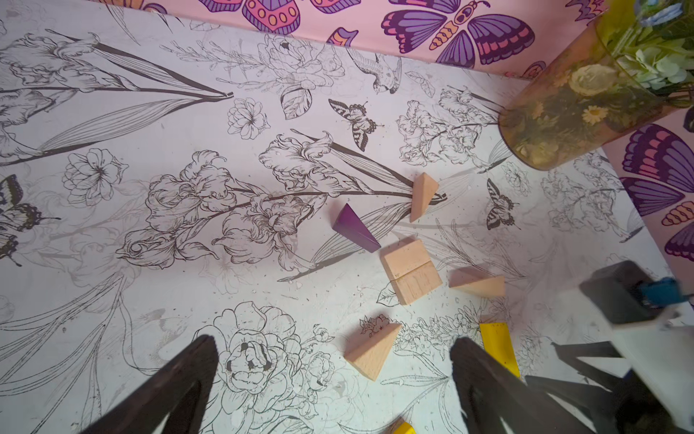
> How close are the fingertips to the tan rectangular block seen at (x=408, y=258), distance-wise?
approx 22.9cm
> Does the TCP fall short of the small tan block seen at (x=420, y=281) after 7.1cm along its heading? Return a boolean.
true
> Side offset from my fingertips to the small tan block seen at (x=420, y=281)?
From here, 10.4cm right.
